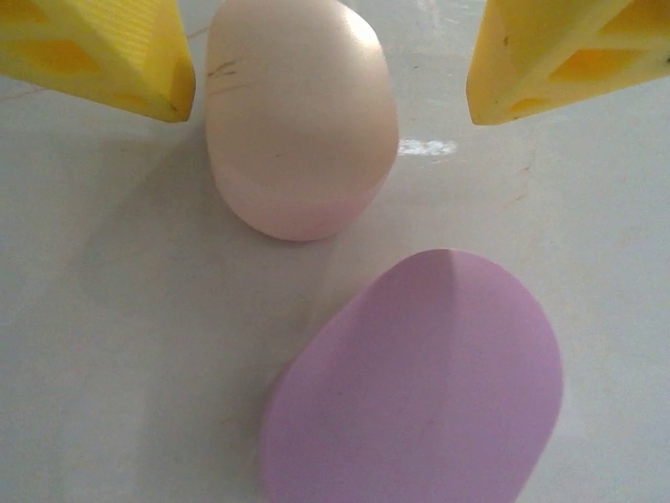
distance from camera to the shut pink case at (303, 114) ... 3.2 inches
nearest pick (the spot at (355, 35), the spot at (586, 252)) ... the spot at (355, 35)
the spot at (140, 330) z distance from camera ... 3.3 inches
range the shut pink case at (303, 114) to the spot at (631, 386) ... 4.2 inches
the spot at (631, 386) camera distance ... 4.1 inches
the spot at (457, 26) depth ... 5.8 inches
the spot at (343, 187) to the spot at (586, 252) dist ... 3.3 inches
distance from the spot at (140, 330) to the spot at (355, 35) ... 3.1 inches
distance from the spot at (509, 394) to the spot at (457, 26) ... 5.2 inches
